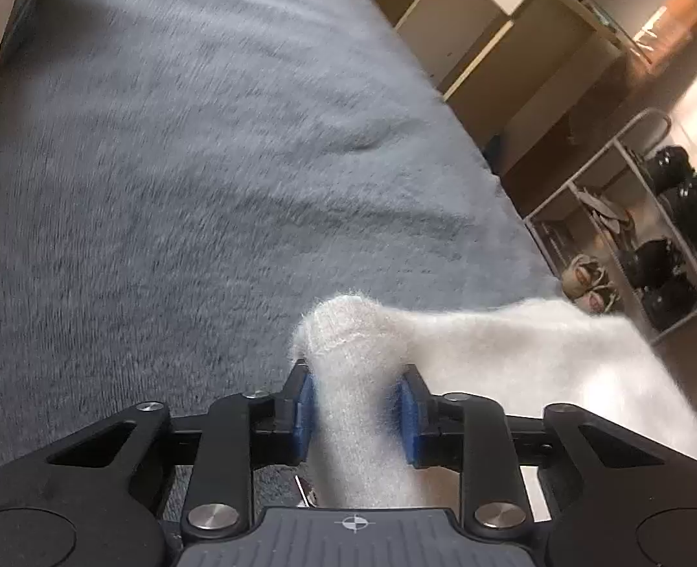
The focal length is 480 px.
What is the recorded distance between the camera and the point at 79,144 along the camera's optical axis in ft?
0.67

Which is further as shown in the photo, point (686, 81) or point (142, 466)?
point (686, 81)

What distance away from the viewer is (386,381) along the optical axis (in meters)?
0.14

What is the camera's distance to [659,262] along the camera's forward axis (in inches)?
38.96

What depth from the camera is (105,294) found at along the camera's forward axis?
17.5cm

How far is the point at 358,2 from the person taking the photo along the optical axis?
55.6 centimetres

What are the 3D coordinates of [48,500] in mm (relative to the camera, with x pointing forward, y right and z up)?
(59, -47, -34)

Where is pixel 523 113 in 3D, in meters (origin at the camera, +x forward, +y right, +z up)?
(1.328, 0.529, 0.507)

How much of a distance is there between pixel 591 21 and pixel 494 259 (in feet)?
3.34

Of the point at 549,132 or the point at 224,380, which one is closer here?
the point at 224,380

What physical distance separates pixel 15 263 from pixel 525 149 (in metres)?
1.42

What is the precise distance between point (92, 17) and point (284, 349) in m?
0.26

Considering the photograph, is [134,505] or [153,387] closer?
[134,505]

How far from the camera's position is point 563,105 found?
1.24 metres

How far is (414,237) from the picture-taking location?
0.31 metres

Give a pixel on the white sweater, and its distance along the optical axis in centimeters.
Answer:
(536, 353), 19.5 centimeters

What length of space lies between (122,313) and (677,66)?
147.7 cm

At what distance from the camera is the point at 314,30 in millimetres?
423
